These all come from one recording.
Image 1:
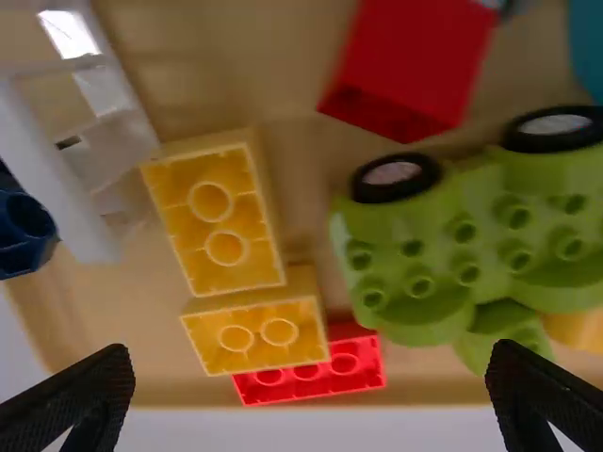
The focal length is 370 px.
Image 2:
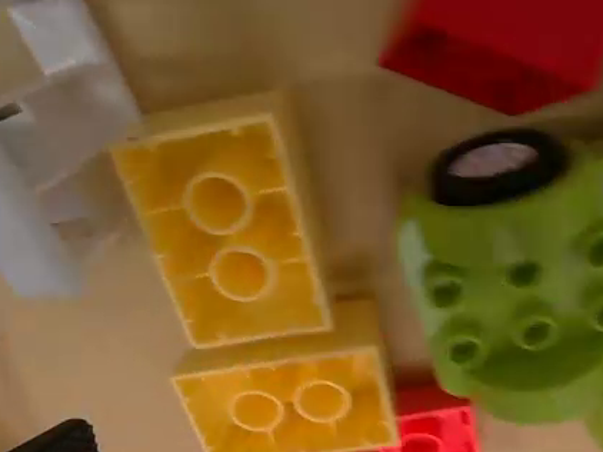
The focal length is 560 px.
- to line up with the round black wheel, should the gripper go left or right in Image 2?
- Right.
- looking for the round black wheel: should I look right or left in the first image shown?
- Right.
